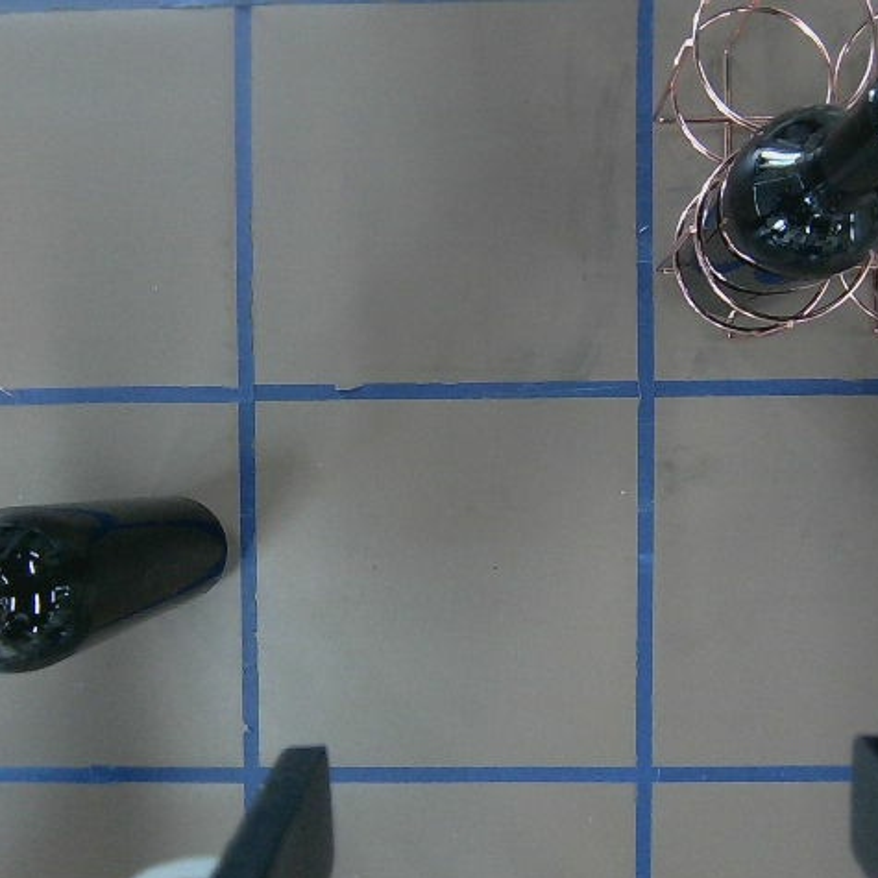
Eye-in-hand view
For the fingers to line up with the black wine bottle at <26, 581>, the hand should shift 21.7 cm left.
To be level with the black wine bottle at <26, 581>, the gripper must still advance 19.2 cm.
